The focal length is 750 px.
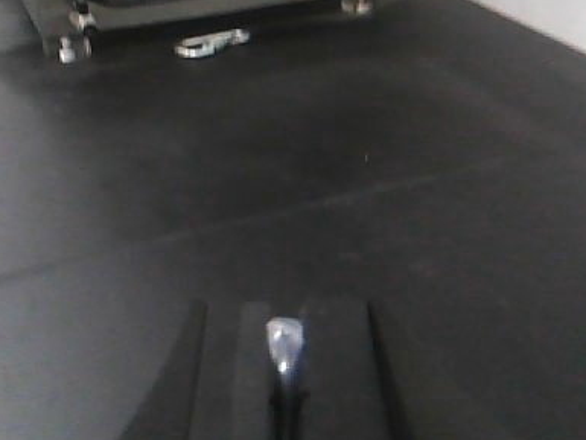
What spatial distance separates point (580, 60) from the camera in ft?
2.629

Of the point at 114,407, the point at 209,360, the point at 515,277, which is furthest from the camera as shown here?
the point at 515,277

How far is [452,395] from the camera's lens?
0.304 feet

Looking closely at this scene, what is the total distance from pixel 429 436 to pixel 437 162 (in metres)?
0.553

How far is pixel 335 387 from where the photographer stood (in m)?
0.095

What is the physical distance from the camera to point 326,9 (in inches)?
36.80

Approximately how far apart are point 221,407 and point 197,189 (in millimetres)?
501

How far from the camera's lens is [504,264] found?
1.661 feet

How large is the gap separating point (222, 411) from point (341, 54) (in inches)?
30.20

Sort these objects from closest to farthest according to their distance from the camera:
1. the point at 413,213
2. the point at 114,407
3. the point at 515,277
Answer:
1. the point at 114,407
2. the point at 515,277
3. the point at 413,213

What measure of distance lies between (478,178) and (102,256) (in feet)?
0.966

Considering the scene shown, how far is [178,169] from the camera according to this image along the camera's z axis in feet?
2.011

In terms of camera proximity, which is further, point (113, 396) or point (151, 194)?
point (151, 194)

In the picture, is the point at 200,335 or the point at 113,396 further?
the point at 113,396

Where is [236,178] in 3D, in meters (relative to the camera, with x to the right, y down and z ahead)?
(-0.045, -0.033, 0.601)

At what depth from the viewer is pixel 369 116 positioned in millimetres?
695

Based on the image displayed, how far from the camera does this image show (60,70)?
2.582ft

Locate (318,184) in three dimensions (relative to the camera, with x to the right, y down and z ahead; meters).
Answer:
(0.021, -0.027, 0.592)

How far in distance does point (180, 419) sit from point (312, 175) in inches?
20.38

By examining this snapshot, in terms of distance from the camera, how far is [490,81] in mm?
759

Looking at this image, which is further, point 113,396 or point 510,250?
point 510,250

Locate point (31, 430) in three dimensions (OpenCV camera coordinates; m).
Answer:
(-0.132, 0.106, 0.393)

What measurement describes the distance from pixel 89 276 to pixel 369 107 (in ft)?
1.080
